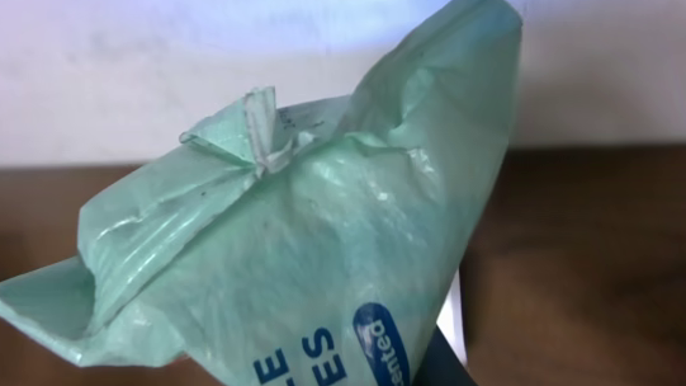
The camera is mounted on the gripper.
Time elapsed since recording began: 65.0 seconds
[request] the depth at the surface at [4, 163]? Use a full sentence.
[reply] The surface at [4, 163] has a depth from the camera of 18.8 inches.
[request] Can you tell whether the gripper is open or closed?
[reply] No, it can't be seen clearly
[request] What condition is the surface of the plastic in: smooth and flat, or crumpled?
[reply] The plastic is crumpled and creased.
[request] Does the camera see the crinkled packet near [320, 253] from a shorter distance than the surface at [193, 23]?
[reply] Yes.
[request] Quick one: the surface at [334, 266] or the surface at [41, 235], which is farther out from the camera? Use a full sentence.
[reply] From the camera's viewpoint, the farther of the surface at [41, 235] and the surface at [334, 266] is the surface at [41, 235].
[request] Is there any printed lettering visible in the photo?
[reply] Yes, there is printed lettering visible.
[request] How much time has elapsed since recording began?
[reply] 65.0 seconds
